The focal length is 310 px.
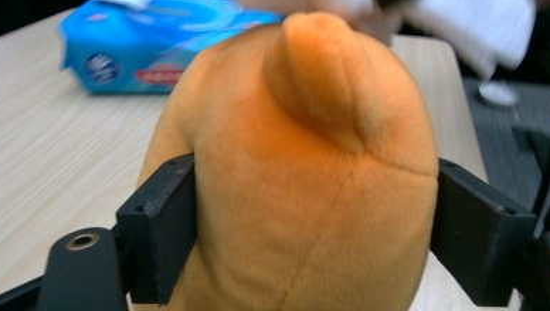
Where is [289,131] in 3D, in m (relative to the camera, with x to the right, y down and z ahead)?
(0.004, -0.006, 0.072)

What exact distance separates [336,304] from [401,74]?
0.191 ft

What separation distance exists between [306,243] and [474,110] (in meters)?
1.576

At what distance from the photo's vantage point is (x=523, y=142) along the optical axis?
3.916 ft

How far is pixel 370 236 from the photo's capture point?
7.0 centimetres

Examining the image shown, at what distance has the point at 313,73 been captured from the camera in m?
0.066

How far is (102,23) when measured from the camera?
27.4 centimetres

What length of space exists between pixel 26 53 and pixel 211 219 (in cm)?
45.8

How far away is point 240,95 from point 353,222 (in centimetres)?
4.1

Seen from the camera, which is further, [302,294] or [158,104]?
[158,104]

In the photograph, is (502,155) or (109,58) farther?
(502,155)

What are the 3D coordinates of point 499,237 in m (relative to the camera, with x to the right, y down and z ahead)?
(0.049, 0.018, 0.066)

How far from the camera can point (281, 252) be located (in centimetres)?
7.1

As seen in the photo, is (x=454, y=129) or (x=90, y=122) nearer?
(x=454, y=129)

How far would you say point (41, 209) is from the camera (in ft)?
0.678

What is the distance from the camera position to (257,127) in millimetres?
73

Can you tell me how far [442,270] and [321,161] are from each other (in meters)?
0.140

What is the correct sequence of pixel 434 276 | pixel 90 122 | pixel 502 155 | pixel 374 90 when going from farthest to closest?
pixel 502 155 → pixel 90 122 → pixel 434 276 → pixel 374 90

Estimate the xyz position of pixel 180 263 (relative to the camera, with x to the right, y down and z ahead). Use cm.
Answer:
(-2.3, 2.6, 7.6)

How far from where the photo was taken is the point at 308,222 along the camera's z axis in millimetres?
70

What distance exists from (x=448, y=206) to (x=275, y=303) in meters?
0.052

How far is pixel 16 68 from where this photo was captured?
359mm

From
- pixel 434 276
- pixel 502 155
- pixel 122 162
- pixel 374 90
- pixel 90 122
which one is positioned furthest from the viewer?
pixel 502 155
